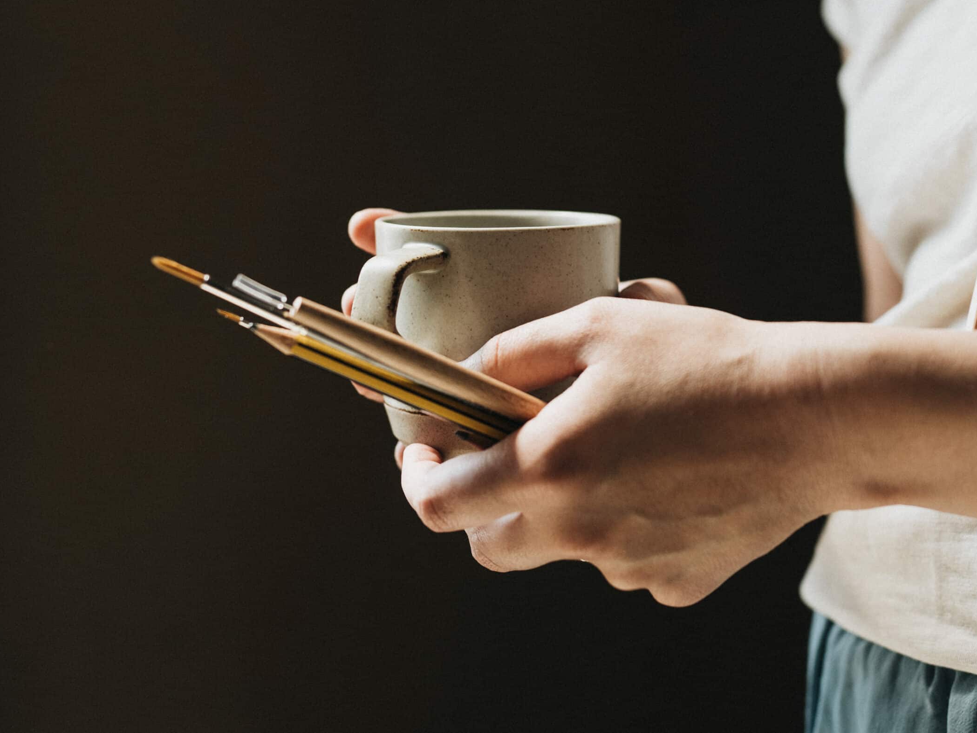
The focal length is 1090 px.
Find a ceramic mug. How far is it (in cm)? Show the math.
Location: (478, 286)
Endpoints: (390, 329), (614, 217)
Apparent size = √((614 - 390)² + (329 - 217)²) = 250 px
Real size ≈ 9.6 cm
Distance = focal length · real size / apparent size = 1090 · 9.6 / 250 = 41.9 cm
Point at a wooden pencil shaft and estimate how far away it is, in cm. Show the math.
Location: (382, 381)
Endpoints: (235, 316), (514, 431)
Apparent size = √((514 - 235)² + (431 - 316)²) = 302 px
Real size ≈ 9.9 cm
Distance = focal length · real size / apparent size = 1090 · 9.9 / 302 = 35.7 cm
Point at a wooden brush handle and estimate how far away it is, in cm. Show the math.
Location: (416, 362)
Endpoints: (294, 307), (535, 414)
Apparent size = √((535 - 294)² + (414 - 307)²) = 264 px
Real size ≈ 8.2 cm
Distance = focal length · real size / apparent size = 1090 · 8.2 / 264 = 33.9 cm
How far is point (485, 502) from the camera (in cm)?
37.4
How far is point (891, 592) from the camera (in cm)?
51.4
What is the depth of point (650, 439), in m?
0.350
